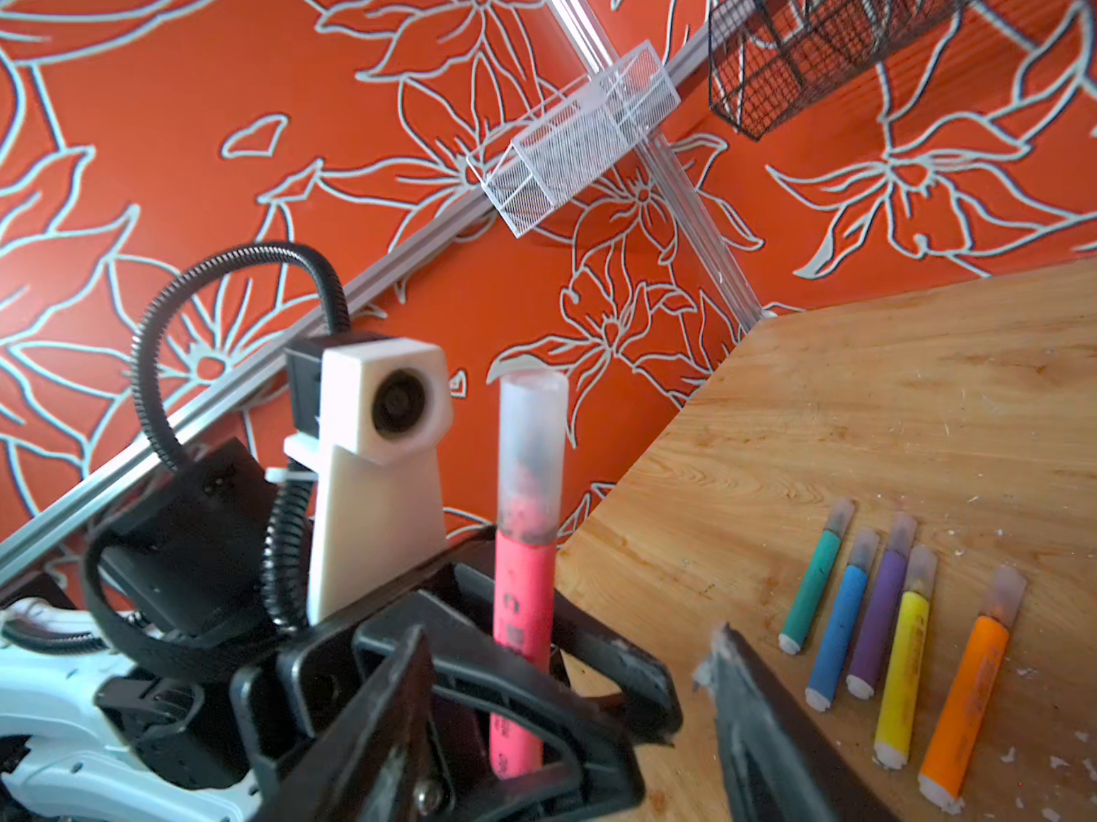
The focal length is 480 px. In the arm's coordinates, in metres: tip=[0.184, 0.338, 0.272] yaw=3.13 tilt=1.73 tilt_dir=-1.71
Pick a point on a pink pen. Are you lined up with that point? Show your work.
Pink pen: at (522, 634)
Spot straight below the gripper: (624, 721)
Gap right in the image ≈ -0.015 m
Gap up in the image ≈ 0.019 m
Image right, in the arm's axes = (cos(yaw), sin(yaw)) = (cos(3.13), sin(3.13)) = (-1.000, 0.012)
Image up, in the arm's axes = (-sin(yaw), cos(yaw)) = (-0.012, -1.000)
Move = gap right × image right + gap up × image up = -0.015 × (-1.000, 0.012) + 0.019 × (-0.012, -1.000) = (0.015, -0.019) m
Target = tip + move = (0.184, 0.338) + (0.015, -0.019) = (0.199, 0.319) m
Distance to move = √(0.015² + (-0.019)²) = 0.024 m
Lined up (within 0.02 m)? 0.024 ≥ 0.02, so no
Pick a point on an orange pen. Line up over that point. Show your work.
Orange pen: at (965, 695)
Spot straight below the gripper: (624, 721)
Gap right in the image ≈ 0.083 m
Gap up in the image ≈ 0.127 m
Image right, in the arm's axes = (cos(yaw), sin(yaw)) = (cos(3.13), sin(3.13)) = (-1.000, 0.012)
Image up, in the arm's axes = (-sin(yaw), cos(yaw)) = (-0.012, -1.000)
Move = gap right × image right + gap up × image up = 0.083 × (-1.000, 0.012) + 0.127 × (-0.012, -1.000) = (-0.085, -0.126) m
Target = tip + move = (0.184, 0.338) + (-0.085, -0.126) = (0.099, 0.212) m
Distance to move = √((-0.085)² + (-0.126)²) = 0.152 m
Lined up before moving (within 0.02 m)? 0.152 ≥ 0.02, so no
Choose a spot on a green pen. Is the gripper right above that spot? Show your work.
Green pen: at (813, 587)
Spot straight below the gripper: (624, 721)
Gap right in the image ≈ 0.051 m
Gap up in the image ≈ 0.233 m
Image right, in the arm's axes = (cos(yaw), sin(yaw)) = (cos(3.13), sin(3.13)) = (-1.000, 0.012)
Image up, in the arm's axes = (-sin(yaw), cos(yaw)) = (-0.012, -1.000)
Move = gap right × image right + gap up × image up = 0.051 × (-1.000, 0.012) + 0.233 × (-0.012, -1.000) = (-0.054, -0.232) m
Target = tip + move = (0.184, 0.338) + (-0.054, -0.232) = (0.130, 0.106) m
Distance to move = √((-0.054)² + (-0.232)²) = 0.238 m
Lined up (within 0.02 m)? 0.238 ≥ 0.02, so no
